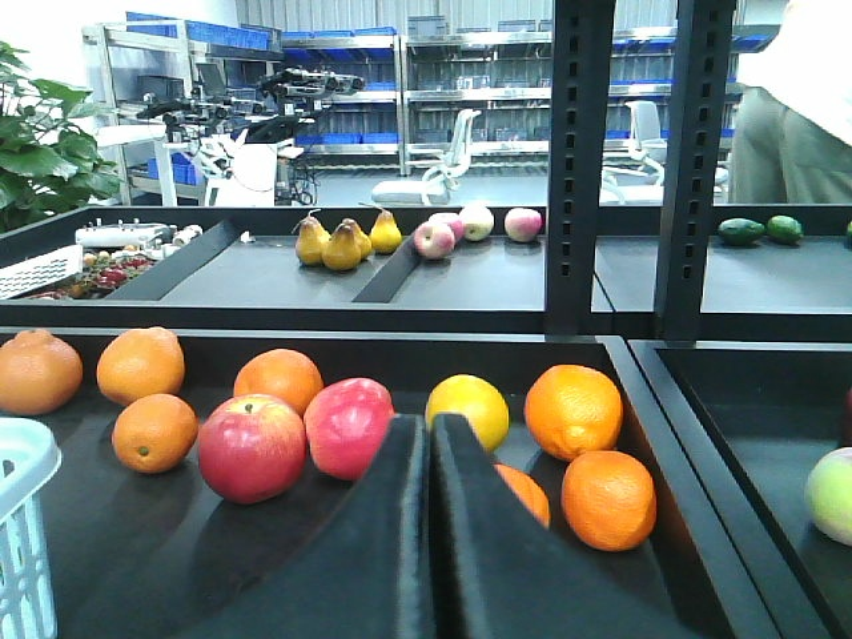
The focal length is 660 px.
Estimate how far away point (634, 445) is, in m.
0.59
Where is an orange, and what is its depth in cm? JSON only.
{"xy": [607, 486], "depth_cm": 50.5}
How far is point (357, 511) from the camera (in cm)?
8.4
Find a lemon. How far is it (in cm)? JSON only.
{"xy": [469, 396], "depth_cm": 62.7}
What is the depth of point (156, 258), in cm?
132.2
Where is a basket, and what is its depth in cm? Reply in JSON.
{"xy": [31, 455], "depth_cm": 39.6}
